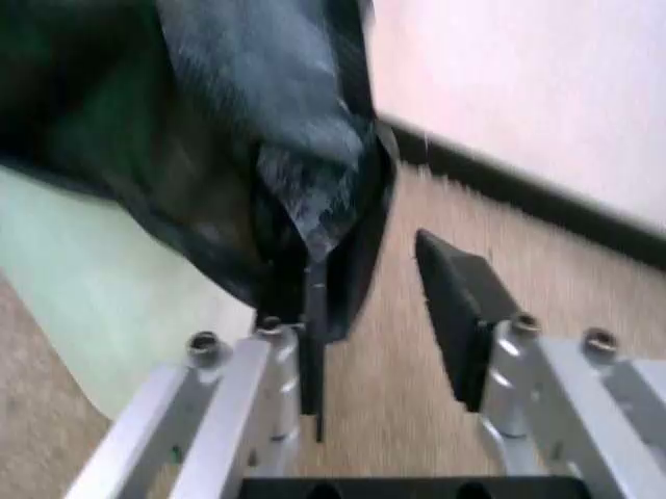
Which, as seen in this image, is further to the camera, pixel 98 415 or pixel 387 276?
pixel 387 276

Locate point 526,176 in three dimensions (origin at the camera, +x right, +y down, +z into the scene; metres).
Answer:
(0.312, -0.090, 0.536)

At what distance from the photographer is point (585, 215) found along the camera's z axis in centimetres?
53.7

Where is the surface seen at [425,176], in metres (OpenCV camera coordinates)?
(0.165, -0.099, 0.588)

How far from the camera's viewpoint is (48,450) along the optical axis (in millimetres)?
265

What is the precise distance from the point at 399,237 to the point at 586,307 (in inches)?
11.21

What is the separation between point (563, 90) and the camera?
0.47 metres

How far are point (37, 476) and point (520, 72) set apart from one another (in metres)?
0.62

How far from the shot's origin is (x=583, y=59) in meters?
0.44

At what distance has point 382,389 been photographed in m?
0.36

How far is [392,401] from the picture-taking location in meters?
0.35

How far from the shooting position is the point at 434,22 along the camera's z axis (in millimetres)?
482

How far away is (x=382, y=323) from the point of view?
41.1 centimetres

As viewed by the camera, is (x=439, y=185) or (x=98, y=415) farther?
(x=439, y=185)

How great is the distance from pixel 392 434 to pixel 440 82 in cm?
39.1

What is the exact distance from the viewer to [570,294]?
0.50m

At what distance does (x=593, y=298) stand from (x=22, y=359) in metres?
0.70

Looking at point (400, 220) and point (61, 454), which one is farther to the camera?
point (400, 220)

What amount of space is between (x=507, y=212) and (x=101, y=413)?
1.934 feet

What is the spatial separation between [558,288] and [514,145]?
6.91 inches

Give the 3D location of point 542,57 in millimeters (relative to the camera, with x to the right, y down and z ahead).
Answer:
(290, -198, 457)
